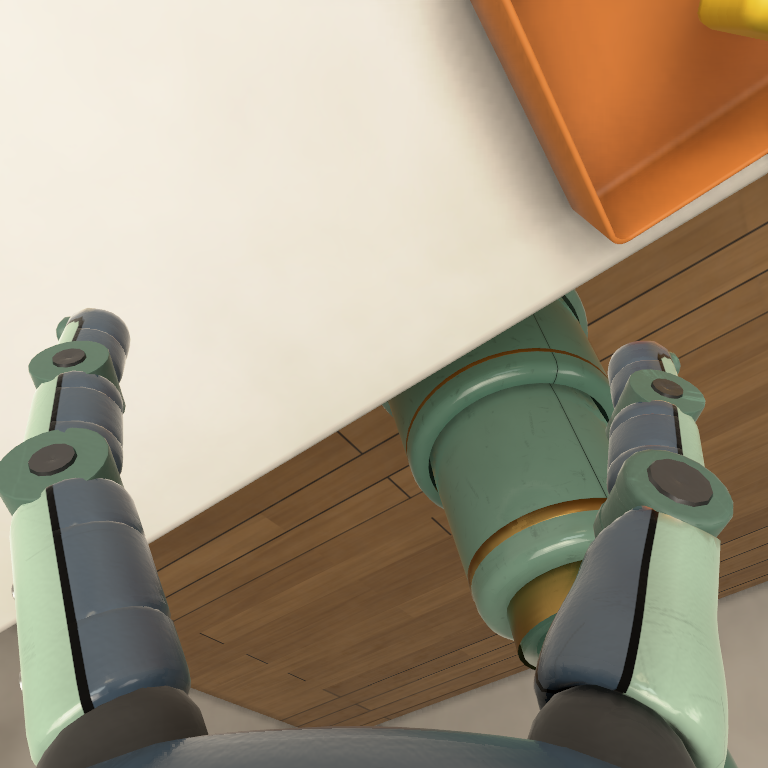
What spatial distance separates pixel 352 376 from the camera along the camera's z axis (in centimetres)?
35.4

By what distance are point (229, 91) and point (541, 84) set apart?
0.485 ft

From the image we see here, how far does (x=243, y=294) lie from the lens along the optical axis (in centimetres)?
30.8

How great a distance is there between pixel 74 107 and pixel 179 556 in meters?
1.680

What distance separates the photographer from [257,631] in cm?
200.4

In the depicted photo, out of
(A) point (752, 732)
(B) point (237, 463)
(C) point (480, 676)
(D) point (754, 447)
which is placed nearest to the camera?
(B) point (237, 463)

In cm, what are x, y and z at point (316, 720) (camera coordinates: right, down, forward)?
(-35.9, 178.9, 261.6)

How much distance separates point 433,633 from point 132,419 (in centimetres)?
211.7

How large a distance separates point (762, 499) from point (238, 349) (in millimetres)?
2080

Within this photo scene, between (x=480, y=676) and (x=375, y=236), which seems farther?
(x=480, y=676)

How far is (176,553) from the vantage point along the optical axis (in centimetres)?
164.9

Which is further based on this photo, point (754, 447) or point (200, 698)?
point (200, 698)

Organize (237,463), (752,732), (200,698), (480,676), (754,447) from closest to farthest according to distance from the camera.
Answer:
(237,463) → (754,447) → (752,732) → (200,698) → (480,676)

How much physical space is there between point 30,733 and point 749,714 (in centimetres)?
266.1

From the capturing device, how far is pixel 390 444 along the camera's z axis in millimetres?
1430

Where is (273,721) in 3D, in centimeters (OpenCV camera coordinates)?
(-57.0, 174.2, 254.0)

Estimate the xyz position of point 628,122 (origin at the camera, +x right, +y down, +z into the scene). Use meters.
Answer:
(0.131, -0.140, 0.264)

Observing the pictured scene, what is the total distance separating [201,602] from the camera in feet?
6.039

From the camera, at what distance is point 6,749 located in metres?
1.611

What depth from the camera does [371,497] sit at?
5.132ft

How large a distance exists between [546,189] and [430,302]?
0.311 feet

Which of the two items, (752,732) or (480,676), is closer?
(752,732)

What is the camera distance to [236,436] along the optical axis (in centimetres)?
37.8
